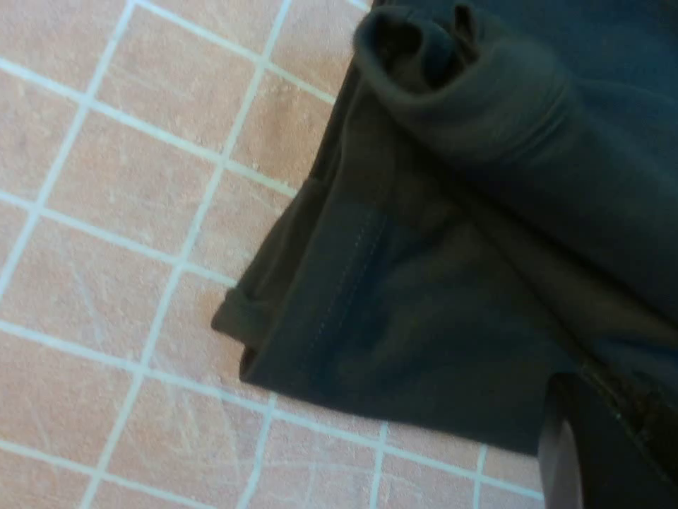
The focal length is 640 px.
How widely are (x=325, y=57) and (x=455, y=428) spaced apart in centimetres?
15.5

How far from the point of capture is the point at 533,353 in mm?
260

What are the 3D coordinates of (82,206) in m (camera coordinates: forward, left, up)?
(0.220, 0.087, 0.016)

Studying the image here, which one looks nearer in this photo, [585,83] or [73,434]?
[73,434]

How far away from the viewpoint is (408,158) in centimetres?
24.0

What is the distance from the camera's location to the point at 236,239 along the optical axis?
237 millimetres

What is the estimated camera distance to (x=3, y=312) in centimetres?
21.1

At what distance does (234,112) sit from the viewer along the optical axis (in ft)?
0.783

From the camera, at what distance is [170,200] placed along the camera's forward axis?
230 mm

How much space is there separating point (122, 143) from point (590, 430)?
0.184 m

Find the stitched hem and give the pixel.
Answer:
(339, 283)

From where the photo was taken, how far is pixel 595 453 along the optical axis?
0.090m

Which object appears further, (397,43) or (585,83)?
(585,83)

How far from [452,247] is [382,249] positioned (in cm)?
3.1

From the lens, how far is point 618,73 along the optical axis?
28.2 centimetres

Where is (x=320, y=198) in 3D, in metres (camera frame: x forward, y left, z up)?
(0.238, 0.007, 0.021)

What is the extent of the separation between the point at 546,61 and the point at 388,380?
0.126 meters

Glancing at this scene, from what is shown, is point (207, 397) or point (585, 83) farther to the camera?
point (585, 83)
